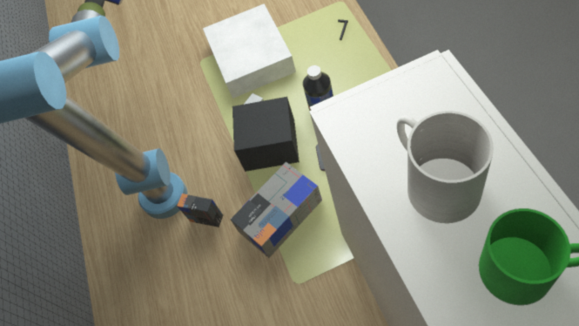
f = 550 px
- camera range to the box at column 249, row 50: 4.5 ft
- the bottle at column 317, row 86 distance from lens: 4.0 ft
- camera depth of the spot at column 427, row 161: 2.3 ft
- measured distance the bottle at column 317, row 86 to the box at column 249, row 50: 0.8 ft
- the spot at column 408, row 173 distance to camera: 2.0 ft
